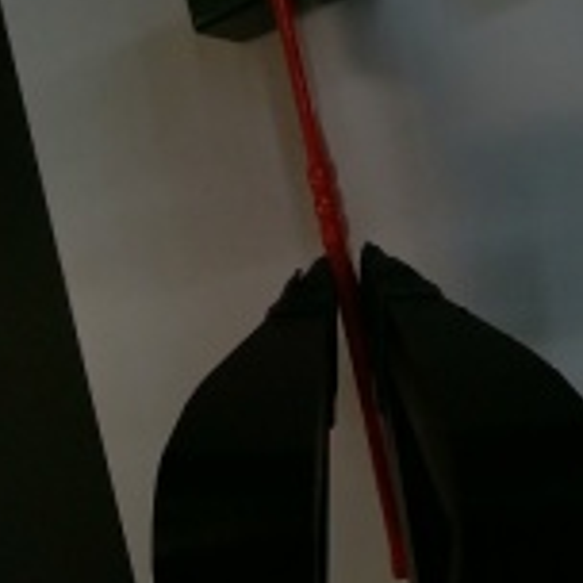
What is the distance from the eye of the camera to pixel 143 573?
0.737ft

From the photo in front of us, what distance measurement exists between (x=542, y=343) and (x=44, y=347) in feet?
0.56

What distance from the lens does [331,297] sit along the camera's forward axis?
0.388ft

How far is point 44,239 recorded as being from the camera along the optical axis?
0.21 meters

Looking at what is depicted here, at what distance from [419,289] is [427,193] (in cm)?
5.8

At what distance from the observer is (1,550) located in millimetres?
248

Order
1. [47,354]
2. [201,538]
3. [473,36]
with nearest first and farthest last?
[201,538] → [473,36] → [47,354]

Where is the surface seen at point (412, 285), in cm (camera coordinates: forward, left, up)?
(11.8, -2.4, 0.1)

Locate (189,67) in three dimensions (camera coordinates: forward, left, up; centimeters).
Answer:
(18.5, 3.2, 5.2)

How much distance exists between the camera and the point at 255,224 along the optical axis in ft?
0.61

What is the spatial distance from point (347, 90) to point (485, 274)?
0.06 meters

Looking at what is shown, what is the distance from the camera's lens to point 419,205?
16.9cm

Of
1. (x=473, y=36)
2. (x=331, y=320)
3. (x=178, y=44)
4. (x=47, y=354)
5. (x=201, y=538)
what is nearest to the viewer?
(x=201, y=538)

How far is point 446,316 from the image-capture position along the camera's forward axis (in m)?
0.10

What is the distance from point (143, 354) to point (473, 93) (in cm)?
12.4

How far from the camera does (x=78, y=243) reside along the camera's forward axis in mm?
209

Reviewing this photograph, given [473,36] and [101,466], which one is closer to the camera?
[473,36]

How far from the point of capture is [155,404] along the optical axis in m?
0.21

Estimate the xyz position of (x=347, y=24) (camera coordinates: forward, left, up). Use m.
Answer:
(0.166, -0.016, 0.057)

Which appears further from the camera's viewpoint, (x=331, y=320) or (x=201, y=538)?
(x=331, y=320)

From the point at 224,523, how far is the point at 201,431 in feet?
0.04

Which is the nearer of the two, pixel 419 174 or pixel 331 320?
pixel 331 320

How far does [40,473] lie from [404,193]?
158mm
